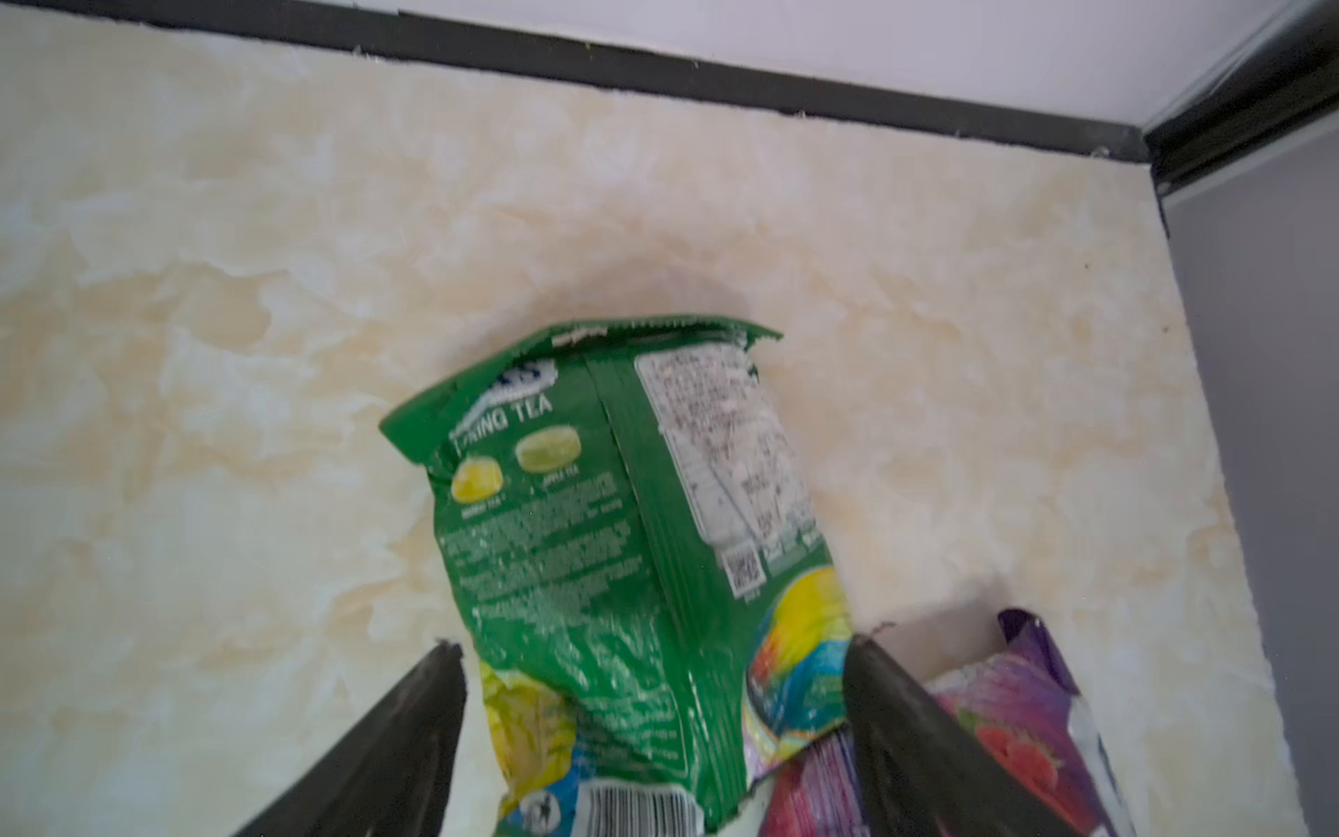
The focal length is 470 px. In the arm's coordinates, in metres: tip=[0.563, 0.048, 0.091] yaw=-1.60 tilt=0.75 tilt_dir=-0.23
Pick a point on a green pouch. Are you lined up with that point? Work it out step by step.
Green pouch: at (648, 591)
Spot straight below the gripper: (633, 638)
Error right in the image: about 0.004 m
Error up in the image: about 0.011 m
Image right, in the arm's axes = (cos(yaw), sin(yaw)) = (cos(-1.60), sin(-1.60)) = (-0.029, -1.000)
Image up, in the arm's axes = (-sin(yaw), cos(yaw)) = (1.000, -0.029)
Move = error right * image right + error up * image up = 0.004 * (-0.029, -1.000) + 0.011 * (1.000, -0.029) = (0.011, -0.004) m
Target = tip + move = (0.563, 0.048) + (0.011, -0.004) = (0.574, 0.044) m
Distance to move = sqrt(0.011^2 + (-0.004)^2) = 0.012 m
Lined up (within 0.02 m)? 0.012 < 0.02, so yes
